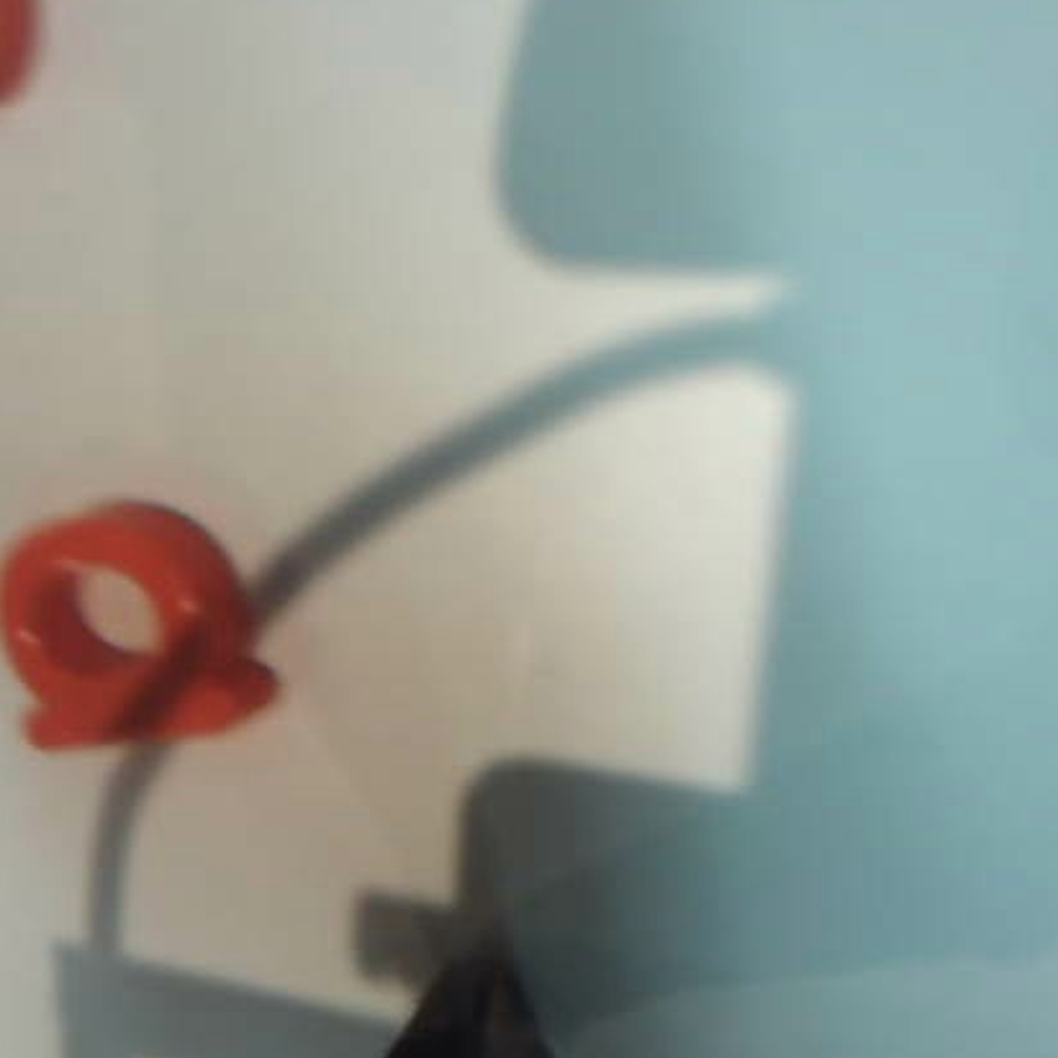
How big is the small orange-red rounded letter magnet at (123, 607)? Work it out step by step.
Actual size ≈ 2.2 cm
Edge pixels: (98, 510), (159, 738)
Apparent size = sqrt((159 - 98)^2 + (738 - 510)^2) = 236 px
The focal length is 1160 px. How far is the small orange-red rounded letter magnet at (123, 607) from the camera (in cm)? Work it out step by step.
Distance from the camera = focal length * actual size / apparent size = 1160 * 2.2 / 236 = 10.8 cm
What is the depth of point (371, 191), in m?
0.090
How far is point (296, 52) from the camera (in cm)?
8.9
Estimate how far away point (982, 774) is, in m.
0.086
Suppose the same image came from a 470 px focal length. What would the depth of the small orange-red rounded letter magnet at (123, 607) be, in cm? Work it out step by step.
Distance from the camera = focal length * actual size / apparent size = 470 * 2.2 / 236 = 4.4 cm
